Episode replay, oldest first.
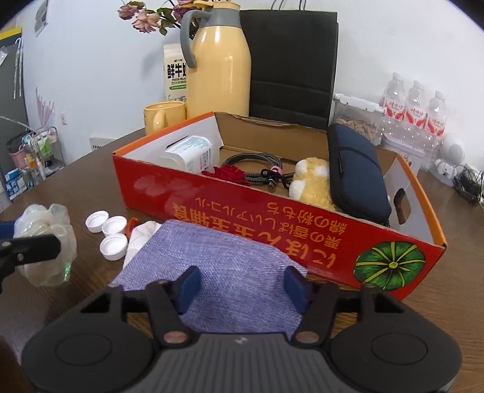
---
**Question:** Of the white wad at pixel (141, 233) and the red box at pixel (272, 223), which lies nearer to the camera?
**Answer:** The red box is closest.

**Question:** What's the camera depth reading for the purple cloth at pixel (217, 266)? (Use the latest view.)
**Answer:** Somewhere near 147 millimetres.

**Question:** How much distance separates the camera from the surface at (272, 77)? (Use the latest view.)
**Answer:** I'd say 454 millimetres.

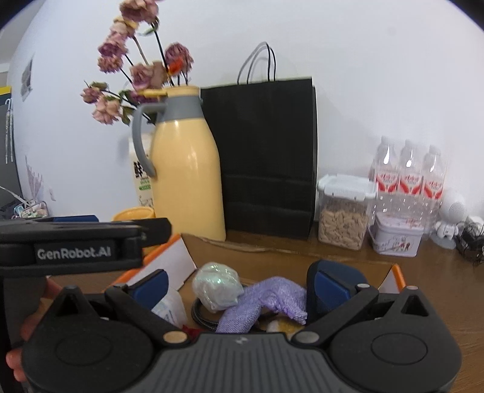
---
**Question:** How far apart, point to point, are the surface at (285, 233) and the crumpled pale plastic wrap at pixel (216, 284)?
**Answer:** Just about 263 millimetres.

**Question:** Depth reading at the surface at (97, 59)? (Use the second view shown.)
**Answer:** That's 618 millimetres.

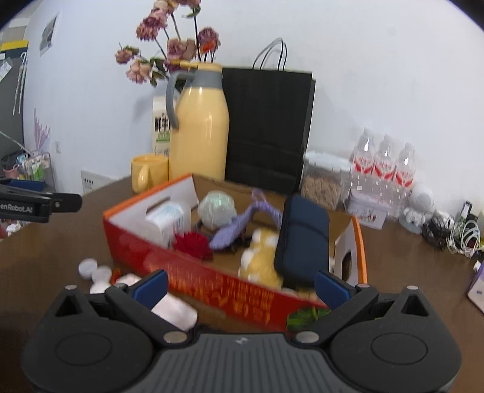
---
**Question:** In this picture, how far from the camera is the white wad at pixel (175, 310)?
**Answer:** The white wad at pixel (175, 310) sits about 226 millimetres away.

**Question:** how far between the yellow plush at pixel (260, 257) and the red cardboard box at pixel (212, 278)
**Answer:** 68 millimetres

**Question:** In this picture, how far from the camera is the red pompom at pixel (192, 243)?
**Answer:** About 300 millimetres.

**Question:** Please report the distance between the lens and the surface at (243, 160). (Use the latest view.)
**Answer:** Approximately 586 millimetres.

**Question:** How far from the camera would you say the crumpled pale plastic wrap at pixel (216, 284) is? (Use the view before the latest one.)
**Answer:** Roughly 250 millimetres from the viewpoint.

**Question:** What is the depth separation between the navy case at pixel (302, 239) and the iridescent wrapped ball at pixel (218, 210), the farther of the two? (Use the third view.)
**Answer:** Roughly 91 millimetres.

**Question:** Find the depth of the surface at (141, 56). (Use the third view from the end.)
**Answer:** Around 648 millimetres.

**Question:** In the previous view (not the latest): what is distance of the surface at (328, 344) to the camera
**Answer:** Roughly 56 millimetres from the viewpoint.

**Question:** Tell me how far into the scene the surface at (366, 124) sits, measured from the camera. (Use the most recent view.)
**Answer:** Roughly 514 millimetres.

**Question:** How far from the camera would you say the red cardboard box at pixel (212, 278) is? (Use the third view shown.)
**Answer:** The depth is 214 millimetres.

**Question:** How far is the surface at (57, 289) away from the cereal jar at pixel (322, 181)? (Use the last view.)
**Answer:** My estimate is 556 millimetres.

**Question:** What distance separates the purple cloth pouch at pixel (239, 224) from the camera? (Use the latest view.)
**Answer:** 292 millimetres, roughly.

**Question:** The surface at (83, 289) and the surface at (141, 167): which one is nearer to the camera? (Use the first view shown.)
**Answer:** I'd say the surface at (83, 289).

